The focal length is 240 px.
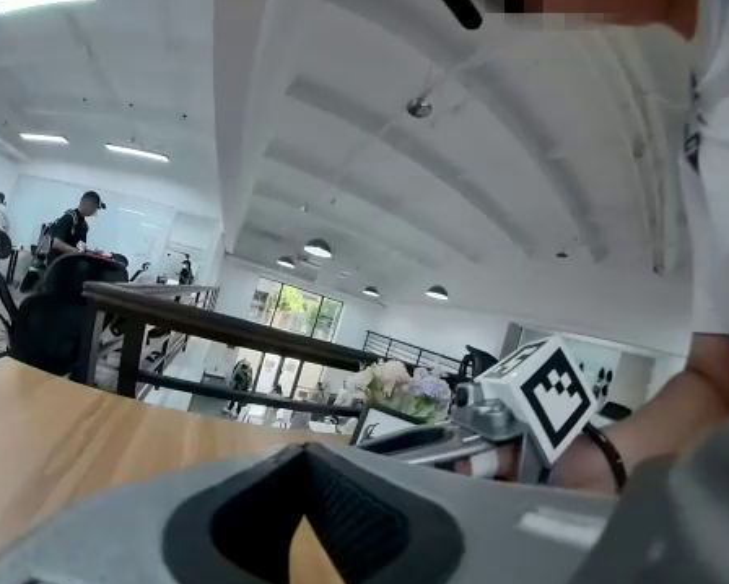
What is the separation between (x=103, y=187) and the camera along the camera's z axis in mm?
3143

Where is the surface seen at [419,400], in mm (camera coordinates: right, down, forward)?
(135, 249, 547)

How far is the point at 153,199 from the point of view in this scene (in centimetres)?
380.8

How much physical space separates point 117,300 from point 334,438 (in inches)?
29.94

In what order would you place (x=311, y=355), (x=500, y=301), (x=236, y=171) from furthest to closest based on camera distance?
(x=500, y=301)
(x=236, y=171)
(x=311, y=355)

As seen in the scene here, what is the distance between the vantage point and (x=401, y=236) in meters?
6.42

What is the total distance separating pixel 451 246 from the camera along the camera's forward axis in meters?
6.36

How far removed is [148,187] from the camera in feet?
12.24

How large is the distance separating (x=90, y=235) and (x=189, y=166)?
8.201 ft

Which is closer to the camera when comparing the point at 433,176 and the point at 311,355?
the point at 311,355

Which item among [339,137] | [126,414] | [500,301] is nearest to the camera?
[126,414]

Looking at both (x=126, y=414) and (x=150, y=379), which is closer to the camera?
(x=126, y=414)

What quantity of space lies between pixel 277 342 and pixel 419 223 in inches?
219.38

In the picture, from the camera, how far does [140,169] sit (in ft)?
11.74

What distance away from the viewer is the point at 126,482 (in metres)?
0.19

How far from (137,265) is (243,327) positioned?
504.9 cm

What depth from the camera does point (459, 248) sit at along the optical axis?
21.049 ft

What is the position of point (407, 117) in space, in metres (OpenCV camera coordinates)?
(0.650, -2.293, 3.047)

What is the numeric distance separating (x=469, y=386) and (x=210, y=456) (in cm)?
49.4

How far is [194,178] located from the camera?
4154mm

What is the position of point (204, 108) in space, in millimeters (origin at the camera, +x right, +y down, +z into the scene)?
(-2271, -3012, 2920)

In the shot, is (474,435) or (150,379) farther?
(150,379)

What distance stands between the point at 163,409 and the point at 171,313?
0.27m
